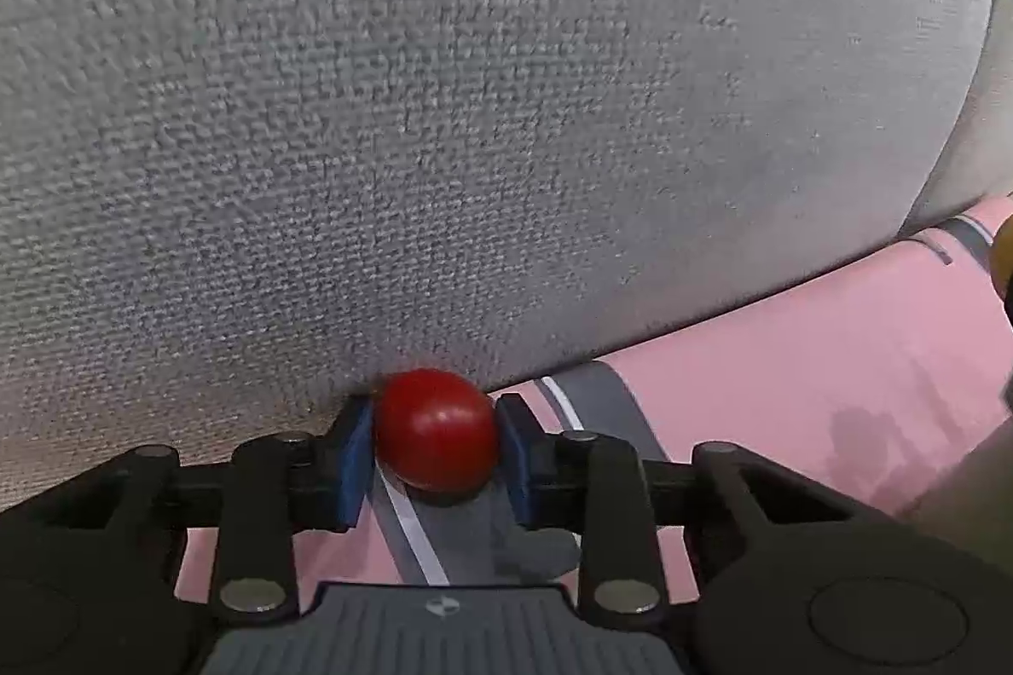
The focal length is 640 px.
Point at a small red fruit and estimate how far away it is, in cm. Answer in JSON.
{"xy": [437, 429], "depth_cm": 13.9}
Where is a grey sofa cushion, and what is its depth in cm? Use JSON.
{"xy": [354, 31], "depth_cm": 10.0}
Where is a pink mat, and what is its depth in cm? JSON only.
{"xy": [780, 364], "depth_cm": 19.6}
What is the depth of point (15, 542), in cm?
5.9
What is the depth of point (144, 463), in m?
0.091
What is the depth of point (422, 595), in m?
0.061
